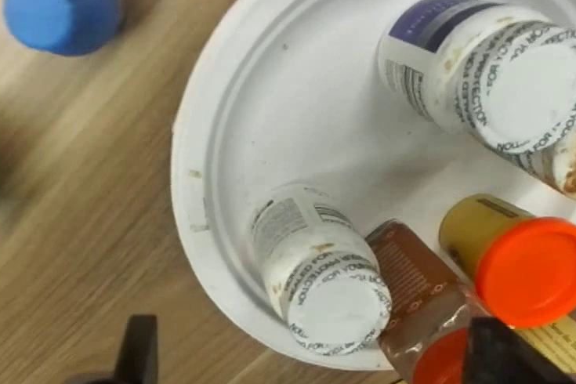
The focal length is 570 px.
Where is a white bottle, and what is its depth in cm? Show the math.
Location: (325, 290)
Opposite edges: (268, 298), (365, 241)
Span in pixels = √((365 - 268)² + (298 - 241)²) = 113 px
Physical span ≈ 4.4 cm
Depth = focal length × physical span / span in pixels = 570 × 4.4 / 113 = 22.2 cm
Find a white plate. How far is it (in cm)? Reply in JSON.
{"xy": [291, 115], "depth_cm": 26.3}
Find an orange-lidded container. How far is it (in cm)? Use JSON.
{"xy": [437, 306], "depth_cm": 22.4}
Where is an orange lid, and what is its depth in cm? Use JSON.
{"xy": [537, 268], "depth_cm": 24.4}
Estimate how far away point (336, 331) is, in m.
0.216
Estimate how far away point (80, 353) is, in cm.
31.7
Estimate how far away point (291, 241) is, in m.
0.229
